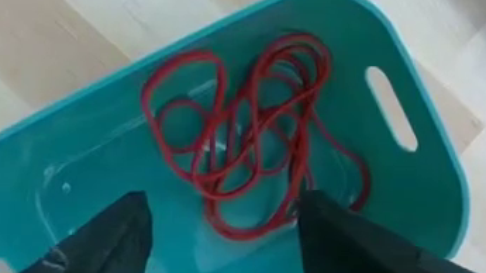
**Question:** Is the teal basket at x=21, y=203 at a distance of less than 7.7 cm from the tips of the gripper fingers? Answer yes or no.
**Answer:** No

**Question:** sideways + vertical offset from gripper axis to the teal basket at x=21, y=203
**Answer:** Left 7.8 cm, then down 3.5 cm

